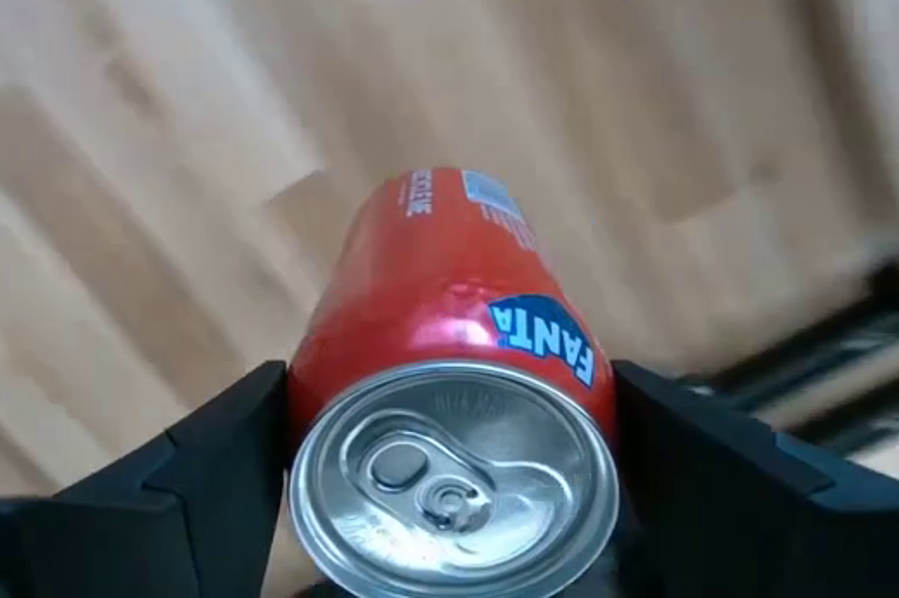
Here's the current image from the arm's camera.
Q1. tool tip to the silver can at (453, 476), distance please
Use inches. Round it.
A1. 1

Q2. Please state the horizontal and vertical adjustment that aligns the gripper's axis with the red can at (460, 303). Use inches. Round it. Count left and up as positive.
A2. (0, 1)

